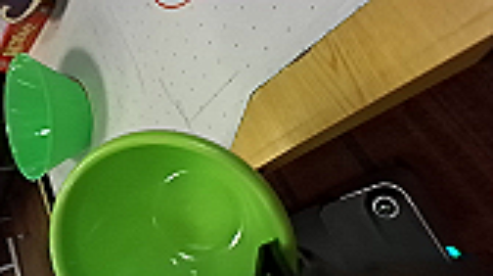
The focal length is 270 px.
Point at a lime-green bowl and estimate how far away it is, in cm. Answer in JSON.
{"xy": [168, 209], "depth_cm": 15.1}
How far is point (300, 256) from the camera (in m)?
0.122
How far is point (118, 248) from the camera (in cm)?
14.7
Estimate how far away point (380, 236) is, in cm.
64.9
